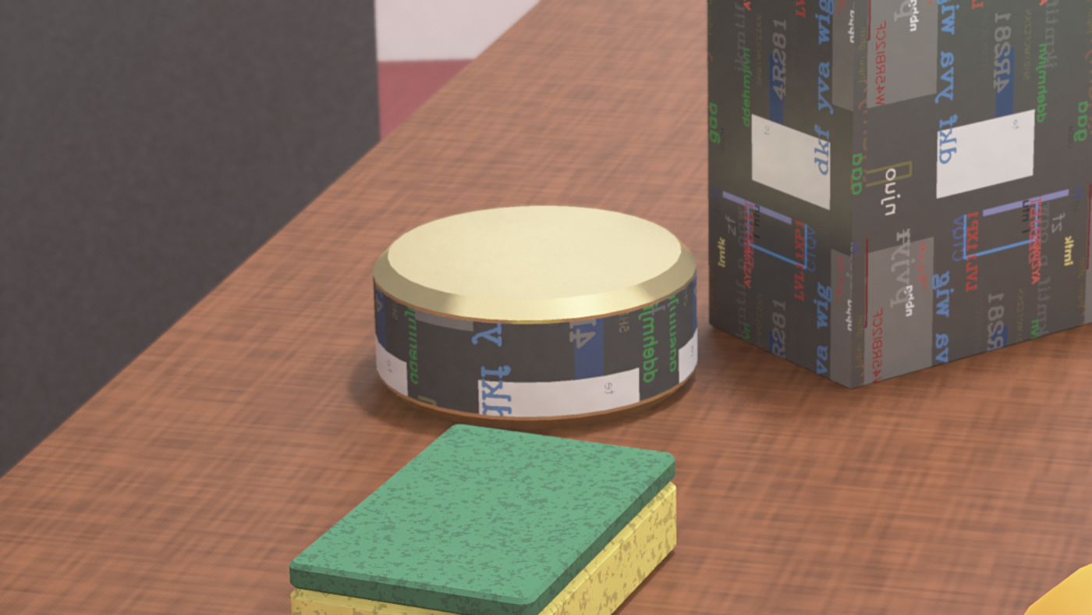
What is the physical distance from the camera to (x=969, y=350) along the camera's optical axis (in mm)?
903

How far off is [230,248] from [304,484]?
781 mm

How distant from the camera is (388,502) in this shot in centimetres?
75.6

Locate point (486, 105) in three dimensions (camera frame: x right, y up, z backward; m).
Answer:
(-0.020, 0.068, -1.142)

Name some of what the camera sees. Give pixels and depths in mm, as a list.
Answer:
- sponge (497,531): 739 mm

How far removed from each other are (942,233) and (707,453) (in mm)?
95

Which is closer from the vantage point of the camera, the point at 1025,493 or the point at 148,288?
the point at 1025,493

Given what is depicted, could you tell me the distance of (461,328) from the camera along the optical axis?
0.853m

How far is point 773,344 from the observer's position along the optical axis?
90.7cm

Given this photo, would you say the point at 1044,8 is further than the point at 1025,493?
Yes

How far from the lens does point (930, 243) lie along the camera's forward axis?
884 millimetres

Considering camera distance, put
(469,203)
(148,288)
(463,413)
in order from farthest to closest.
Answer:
(148,288) → (469,203) → (463,413)

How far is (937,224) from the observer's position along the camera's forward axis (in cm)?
88.4

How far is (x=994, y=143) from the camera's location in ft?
2.911

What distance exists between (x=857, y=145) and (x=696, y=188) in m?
0.192

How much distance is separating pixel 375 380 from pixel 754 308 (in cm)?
10.4

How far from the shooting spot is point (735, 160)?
90.4cm

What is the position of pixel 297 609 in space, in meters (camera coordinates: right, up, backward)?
(-0.054, -0.065, -0.728)
